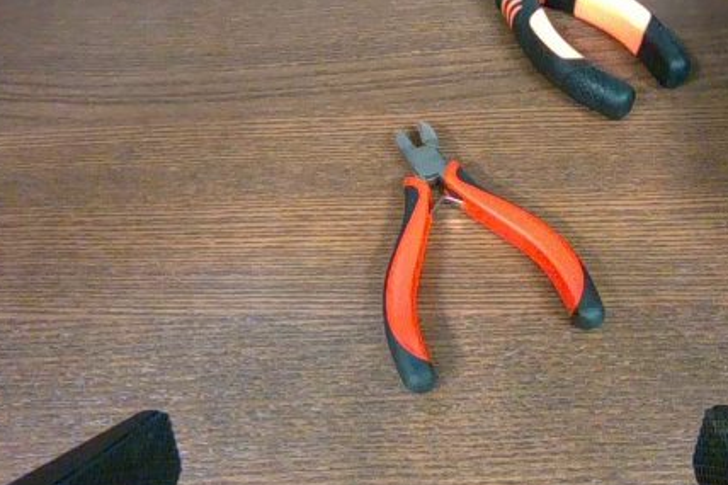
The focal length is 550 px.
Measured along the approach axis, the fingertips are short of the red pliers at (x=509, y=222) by 114 millimeters.
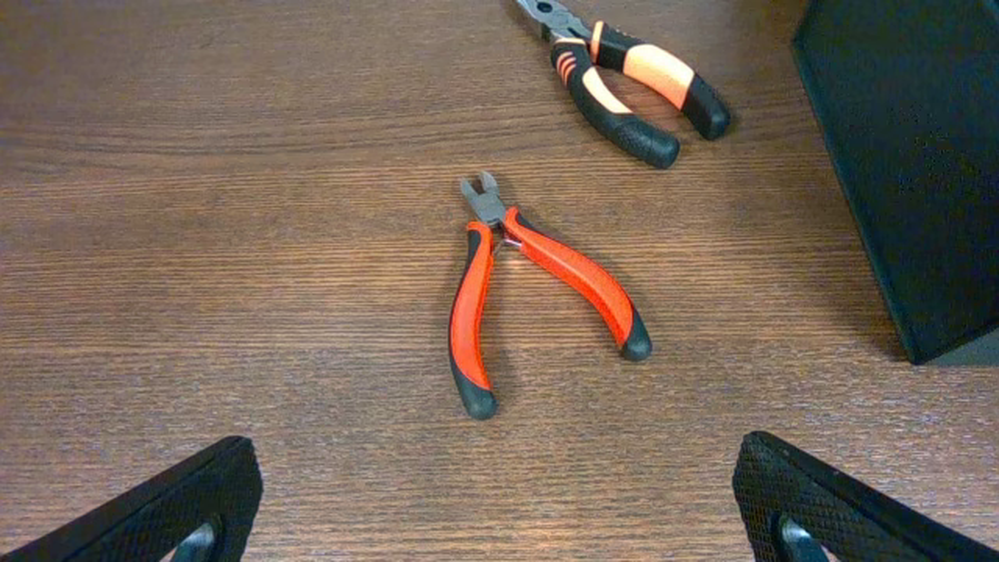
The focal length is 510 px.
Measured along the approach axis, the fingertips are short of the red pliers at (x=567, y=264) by 114 millimeters.
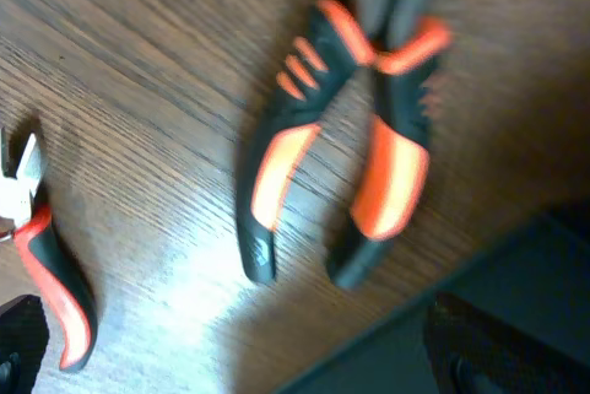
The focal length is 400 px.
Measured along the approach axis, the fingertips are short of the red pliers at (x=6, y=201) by 34 millimeters.
